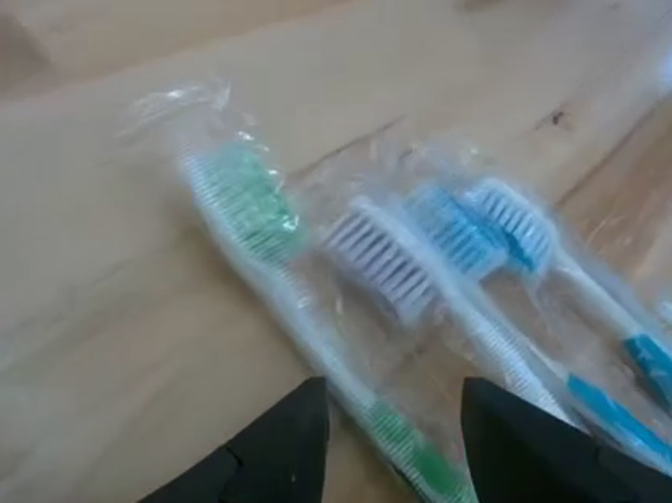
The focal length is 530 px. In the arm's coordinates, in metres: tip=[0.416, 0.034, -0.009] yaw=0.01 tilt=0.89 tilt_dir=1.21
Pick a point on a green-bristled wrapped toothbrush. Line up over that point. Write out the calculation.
Green-bristled wrapped toothbrush: at (296, 318)
Going straight down, the gripper lands at: (398, 389)
Error right in the image ≈ -0.023 m
Error up in the image ≈ 0.011 m
Image right, in the arm's axes = (cos(yaw), sin(yaw)) = (cos(0.01), sin(0.01)) = (1.000, 0.010)
Image up, in the arm's axes = (-sin(yaw), cos(yaw)) = (-0.010, 1.000)
Move = error right · image right + error up · image up = -0.023 · (1.000, 0.010) + 0.011 · (-0.010, 1.000) = (-0.023, 0.011) m
Target = tip + move = (0.416, 0.034) + (-0.023, 0.011) = (0.393, 0.045) m
Length of the move = √((-0.023)² + 0.011²) = 0.025 m
Lined up before moving (within 0.02 m)? 0.025 ≥ 0.02, so no
